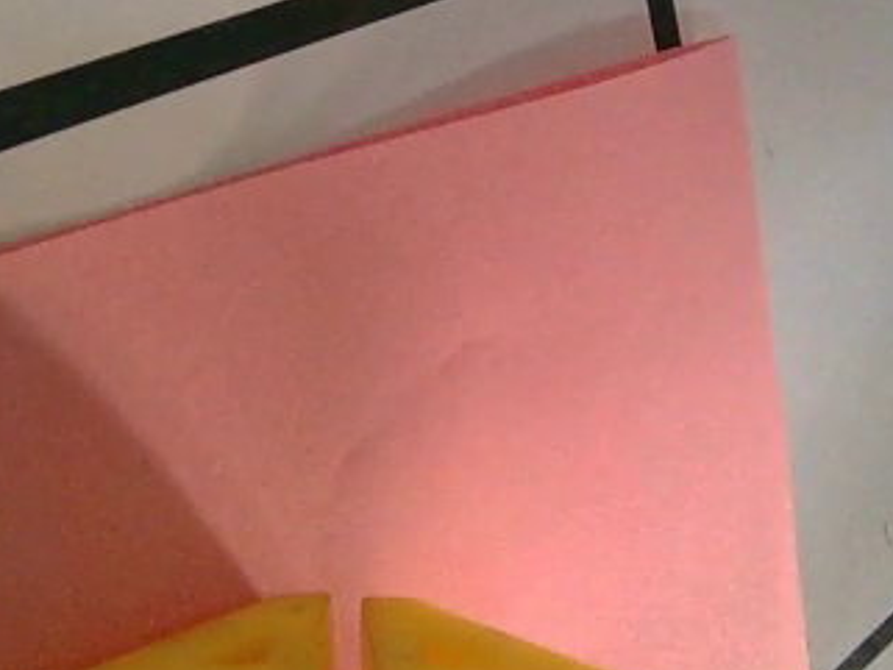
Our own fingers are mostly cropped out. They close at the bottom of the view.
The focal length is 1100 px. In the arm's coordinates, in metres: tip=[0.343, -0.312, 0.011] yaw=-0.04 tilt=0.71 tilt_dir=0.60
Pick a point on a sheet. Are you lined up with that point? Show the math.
Sheet: pixel (413, 326)
Where the gripper would land, going straight down: (327, 641)
Offset right in the image ≈ 0.008 m
Offset up in the image ≈ 0.027 m
Image right, in the arm's axes = (cos(yaw), sin(yaw)) = (cos(-0.04), sin(-0.04)) = (0.999, -0.040)
Image up, in the arm's axes = (-sin(yaw), cos(yaw)) = (0.040, 0.999)
Move = offset right × image right + offset up × image up = 0.008 × (0.999, -0.040) + 0.027 × (0.040, 0.999) = (0.009, 0.027) m
Goal = tip + move = (0.343, -0.312) + (0.009, 0.027) = (0.352, -0.285) m
Distance to move = √(0.009² + 0.027²) = 0.028 m
Lined up (within 0.02 m)? 0.028 ≥ 0.02, so no
